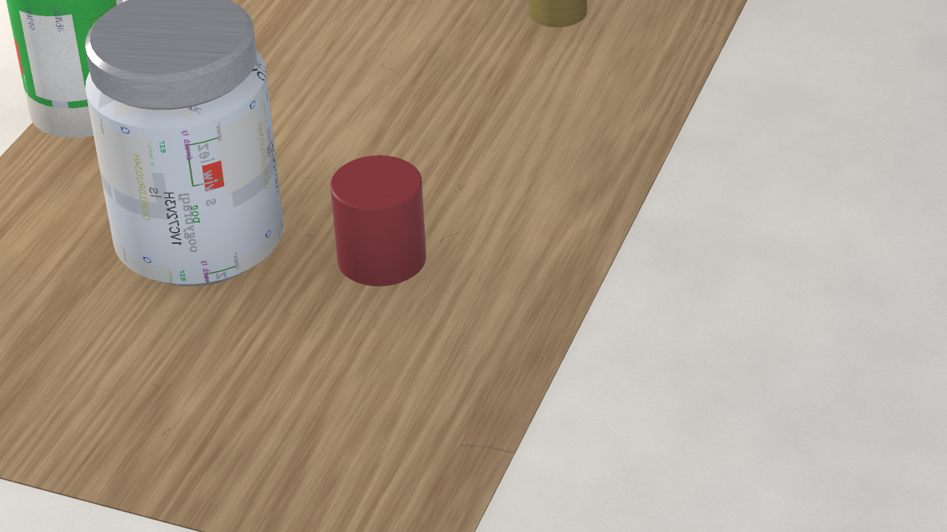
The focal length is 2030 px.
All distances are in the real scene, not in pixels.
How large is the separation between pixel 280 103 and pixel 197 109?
5.76 inches

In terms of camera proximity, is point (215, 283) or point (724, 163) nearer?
point (215, 283)

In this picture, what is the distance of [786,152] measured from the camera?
82.4 cm

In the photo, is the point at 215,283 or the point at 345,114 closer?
the point at 215,283

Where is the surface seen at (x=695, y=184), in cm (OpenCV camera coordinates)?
(8.8, -3.3, 80.9)

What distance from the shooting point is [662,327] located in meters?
0.742

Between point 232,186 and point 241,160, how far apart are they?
1.0cm

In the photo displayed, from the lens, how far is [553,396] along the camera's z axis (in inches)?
28.14

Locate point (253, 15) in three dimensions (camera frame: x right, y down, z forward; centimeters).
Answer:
(-10.0, -11.3, 91.7)

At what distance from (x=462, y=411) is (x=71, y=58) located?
23.7cm

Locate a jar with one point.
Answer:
[183, 139]

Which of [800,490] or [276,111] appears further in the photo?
[276,111]

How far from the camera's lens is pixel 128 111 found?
2.356ft

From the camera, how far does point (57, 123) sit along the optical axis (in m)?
0.843

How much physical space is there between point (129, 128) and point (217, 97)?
0.033 metres

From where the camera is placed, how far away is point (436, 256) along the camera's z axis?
2.550 feet

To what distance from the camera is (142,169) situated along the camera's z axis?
0.728 metres

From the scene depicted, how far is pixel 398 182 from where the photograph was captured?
752 millimetres
